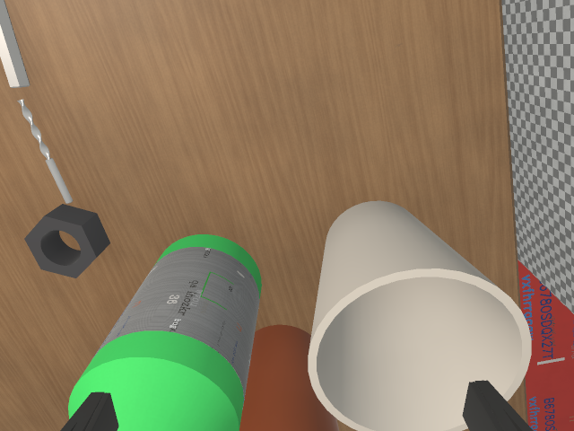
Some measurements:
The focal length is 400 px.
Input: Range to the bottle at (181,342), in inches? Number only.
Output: 5.6
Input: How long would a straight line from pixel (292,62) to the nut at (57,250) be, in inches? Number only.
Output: 6.2
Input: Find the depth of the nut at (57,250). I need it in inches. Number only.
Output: 8.5
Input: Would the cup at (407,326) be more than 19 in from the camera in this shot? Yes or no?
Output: No.
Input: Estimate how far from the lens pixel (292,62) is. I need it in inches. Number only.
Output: 7.2
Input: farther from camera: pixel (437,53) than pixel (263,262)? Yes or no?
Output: No.
